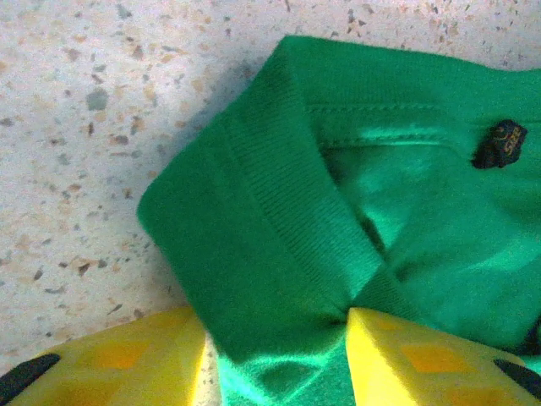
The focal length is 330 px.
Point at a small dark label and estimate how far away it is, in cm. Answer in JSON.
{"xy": [499, 144], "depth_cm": 11.7}
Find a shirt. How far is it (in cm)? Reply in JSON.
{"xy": [279, 220], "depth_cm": 8.5}
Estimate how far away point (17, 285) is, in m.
0.073
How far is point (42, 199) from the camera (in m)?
0.072
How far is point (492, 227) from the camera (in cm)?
12.5
